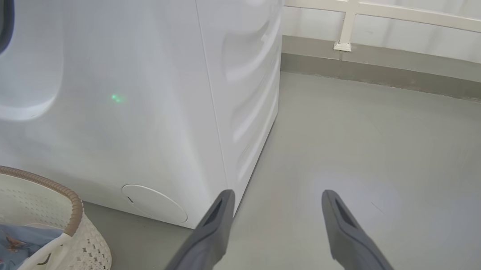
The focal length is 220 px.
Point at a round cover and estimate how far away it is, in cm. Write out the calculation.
Location: (154, 204)
Edges: (122, 186), (184, 221)
Size in the image = sqrt((184 - 122)^2 + (221 - 186)^2) = 71 px
Real size: about 10.6 cm
Distance = focal length * real size / size in the image = 220 * 10.6 / 71 = 32.8 cm
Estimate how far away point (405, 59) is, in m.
0.89
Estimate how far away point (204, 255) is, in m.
0.07
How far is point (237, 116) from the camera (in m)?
0.31
